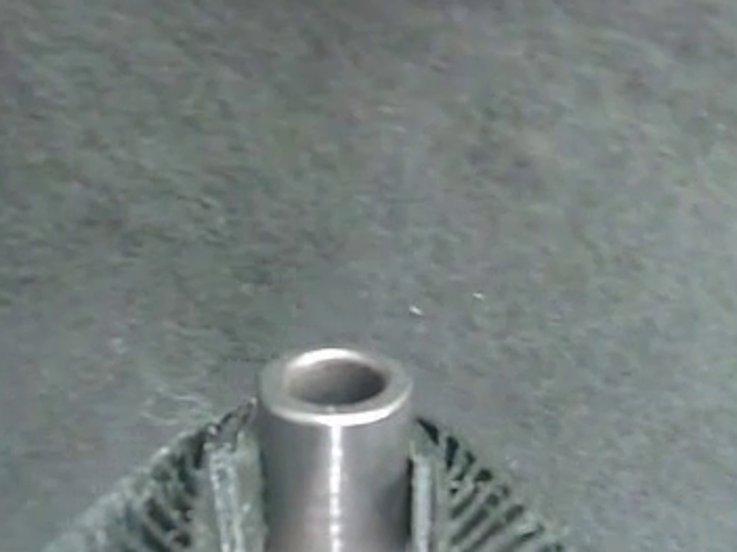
camera-to-black sleeve seen at 334,504 distance ... 11.2 cm
camera-to-spot at pixel 244,225 distance ... 16.3 cm
camera-to-spot at pixel 47,105 distance ... 15.9 cm
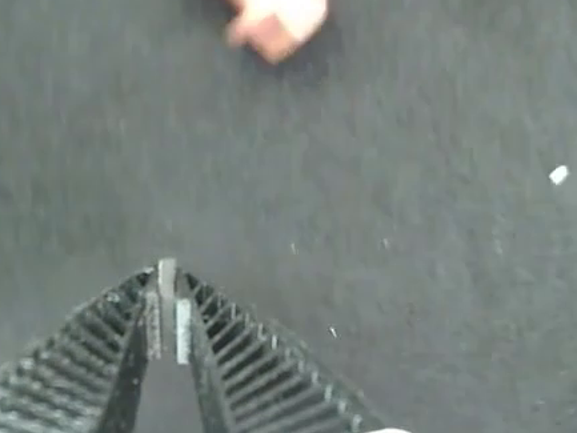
camera-to-spot at pixel 543,60 distance ... 12.6 cm
camera-to-spot at pixel 429,359 distance ... 15.8 cm
camera-to-spot at pixel 348,131 distance ... 13.0 cm
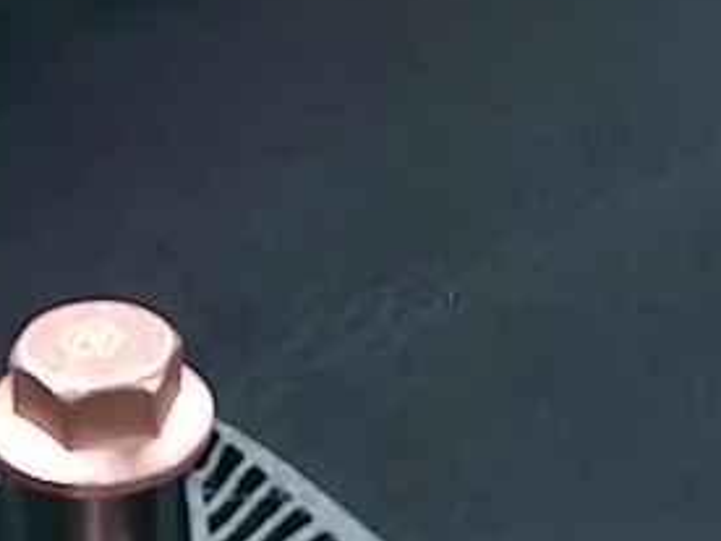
camera-to-spot at pixel 704,61 distance ... 60.4 cm
camera-to-copper bolt seen at 92,537 distance ... 11.5 cm
camera-to-spot at pixel 468,422 distance ... 37.8 cm
